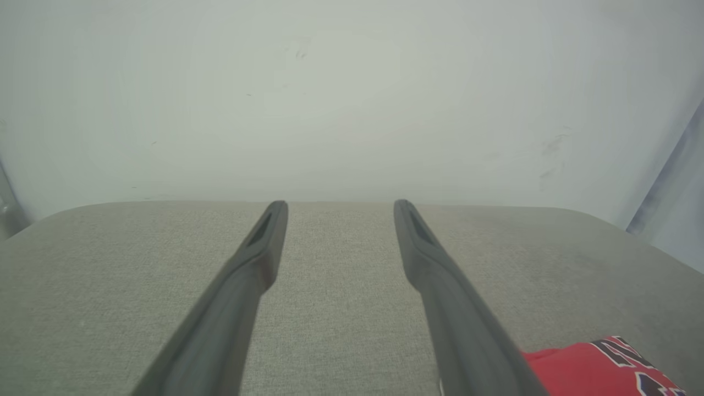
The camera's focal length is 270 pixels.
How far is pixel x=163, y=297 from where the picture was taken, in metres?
Somewhere near 0.26 m.
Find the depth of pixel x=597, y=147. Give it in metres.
0.81 m, roughly.
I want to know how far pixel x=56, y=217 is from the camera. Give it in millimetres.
Close to 383 mm.
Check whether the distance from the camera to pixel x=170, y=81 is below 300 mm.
No.
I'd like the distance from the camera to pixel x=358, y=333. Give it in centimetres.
25 cm or so.
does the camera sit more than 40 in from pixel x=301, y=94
No.
